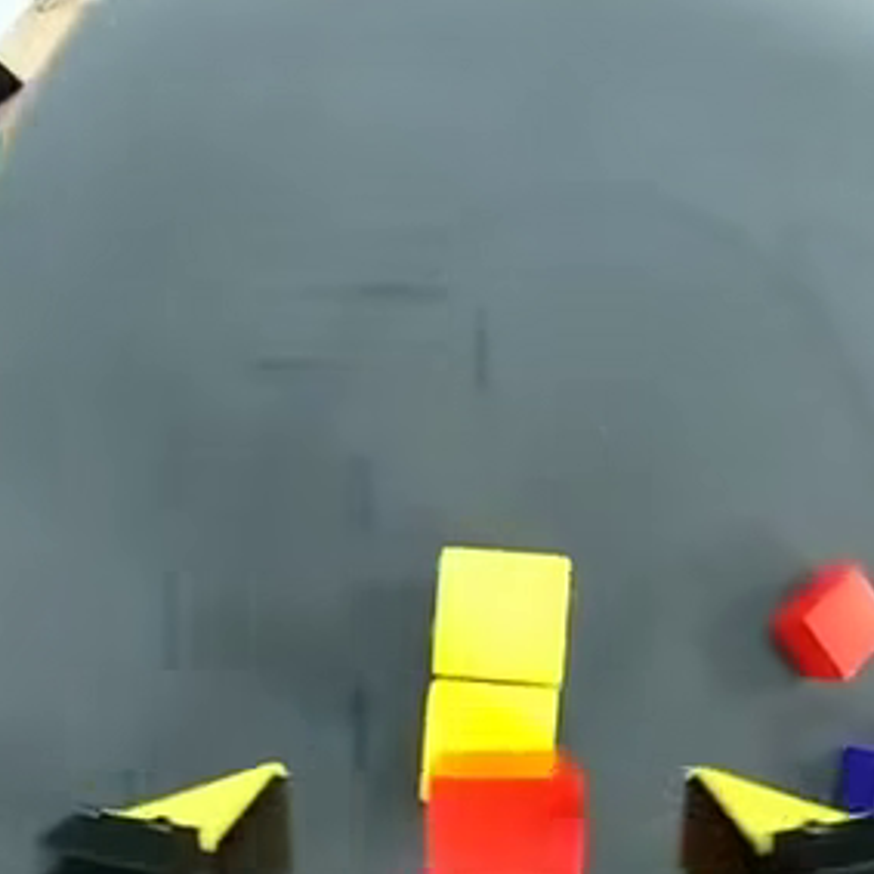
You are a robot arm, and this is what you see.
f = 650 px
Compute the norm of the vector from the yellow cube @ (504,600) to the red cube @ (835,622). Answer in a sentence. -> Measured in 3D, the distance from the yellow cube @ (504,600) to the red cube @ (835,622) is 13.1 cm.
Determine the physical width of the yellow cube @ (504,600). Tell me briefly. -> The yellow cube @ (504,600) measures 3.0 cm across.
Looking at this photo, what's the depth of the yellow cube @ (504,600)? Answer in a sentence. -> The distance from the camera to the yellow cube @ (504,600) comes out to 15.2 cm.
